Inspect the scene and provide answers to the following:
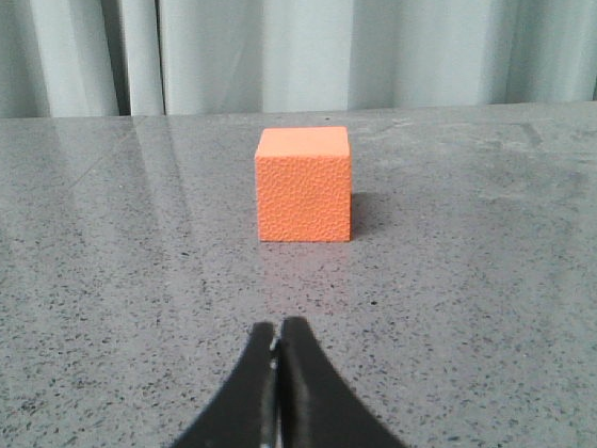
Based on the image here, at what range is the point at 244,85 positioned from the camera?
2.157ft

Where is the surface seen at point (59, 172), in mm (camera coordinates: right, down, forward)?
(-220, -48, 477)

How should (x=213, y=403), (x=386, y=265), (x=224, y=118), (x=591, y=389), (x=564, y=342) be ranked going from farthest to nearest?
(x=224, y=118)
(x=386, y=265)
(x=564, y=342)
(x=591, y=389)
(x=213, y=403)

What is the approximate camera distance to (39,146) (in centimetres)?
54.8

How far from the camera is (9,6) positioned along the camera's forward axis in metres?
0.644

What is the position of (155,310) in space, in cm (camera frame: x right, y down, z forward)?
(-7.7, 4.6, 27.9)

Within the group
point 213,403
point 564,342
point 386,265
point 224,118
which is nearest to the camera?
point 213,403

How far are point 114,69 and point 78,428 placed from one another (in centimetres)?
54.2

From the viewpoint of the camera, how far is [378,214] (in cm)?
37.8

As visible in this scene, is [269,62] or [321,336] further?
[269,62]

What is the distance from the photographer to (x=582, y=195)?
400 millimetres

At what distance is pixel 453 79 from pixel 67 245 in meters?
0.493

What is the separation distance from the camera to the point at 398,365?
23.8cm

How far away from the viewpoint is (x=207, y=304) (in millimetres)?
283

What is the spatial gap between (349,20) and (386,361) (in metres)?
0.471

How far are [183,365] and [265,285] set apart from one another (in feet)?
0.244

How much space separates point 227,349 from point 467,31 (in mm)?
519

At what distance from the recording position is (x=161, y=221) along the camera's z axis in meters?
0.378

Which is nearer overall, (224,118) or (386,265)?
(386,265)

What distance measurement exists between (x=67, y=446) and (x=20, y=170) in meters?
0.359

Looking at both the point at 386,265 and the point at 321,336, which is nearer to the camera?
the point at 321,336

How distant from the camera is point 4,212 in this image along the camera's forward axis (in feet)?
1.306

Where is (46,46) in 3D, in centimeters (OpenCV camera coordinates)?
(-30.7, -21.6, 63.0)
